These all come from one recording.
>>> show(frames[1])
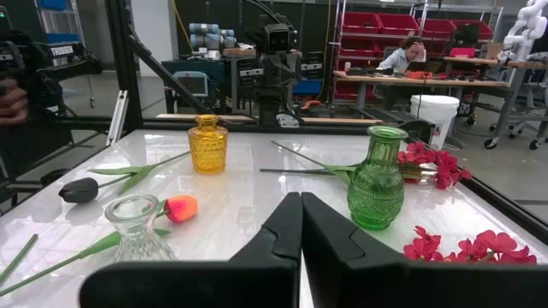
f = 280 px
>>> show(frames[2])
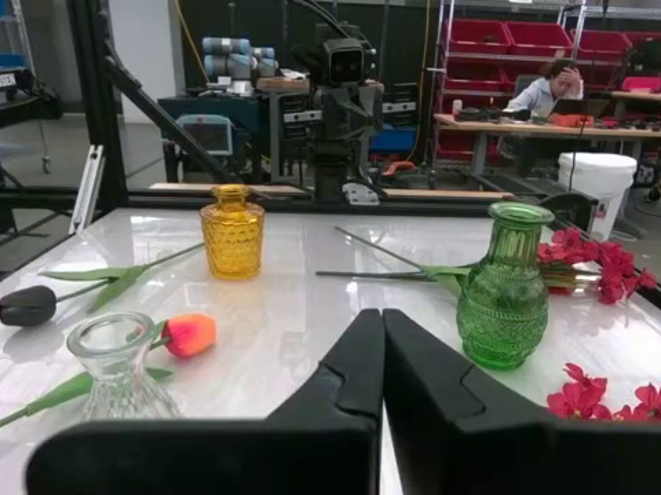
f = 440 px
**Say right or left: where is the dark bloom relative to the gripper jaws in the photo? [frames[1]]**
Left

